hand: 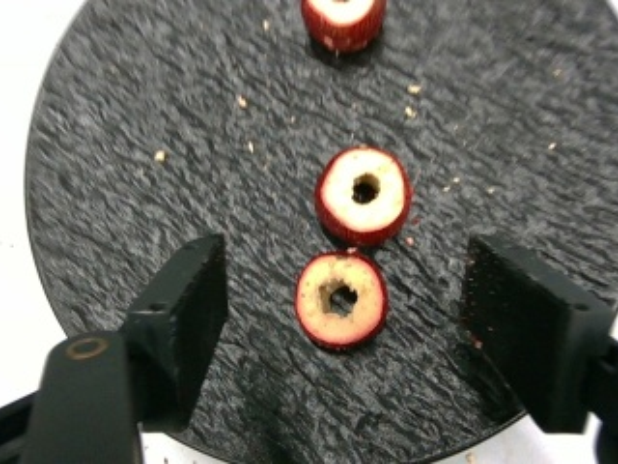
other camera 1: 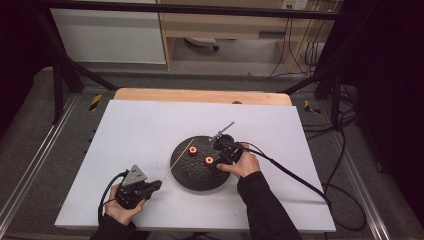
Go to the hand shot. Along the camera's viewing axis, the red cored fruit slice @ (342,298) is 13.7 cm out.
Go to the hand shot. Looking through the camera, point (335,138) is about 15.2 cm away.
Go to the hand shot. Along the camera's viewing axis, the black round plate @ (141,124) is 15.8 cm out.
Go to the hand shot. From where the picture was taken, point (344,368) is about 13.4 cm away.
